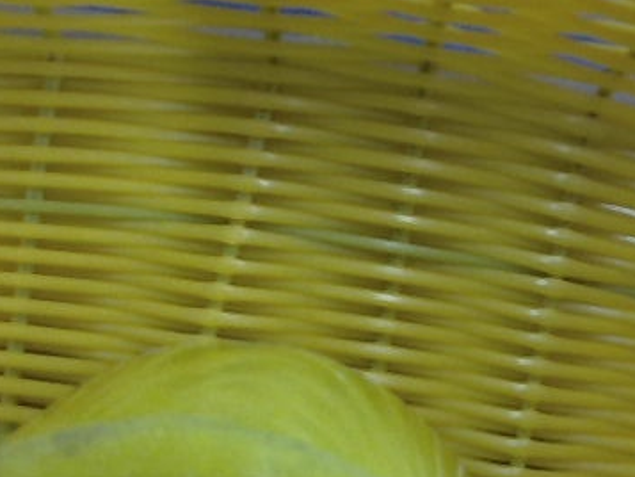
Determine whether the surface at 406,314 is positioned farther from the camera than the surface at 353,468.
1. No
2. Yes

2

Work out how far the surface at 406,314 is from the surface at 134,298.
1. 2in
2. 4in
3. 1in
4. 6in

1

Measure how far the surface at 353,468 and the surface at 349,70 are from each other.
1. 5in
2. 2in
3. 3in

3

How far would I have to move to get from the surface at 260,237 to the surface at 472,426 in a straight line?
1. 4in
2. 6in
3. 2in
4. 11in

3

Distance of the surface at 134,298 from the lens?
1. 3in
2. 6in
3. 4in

2

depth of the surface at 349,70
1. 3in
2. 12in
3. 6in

3

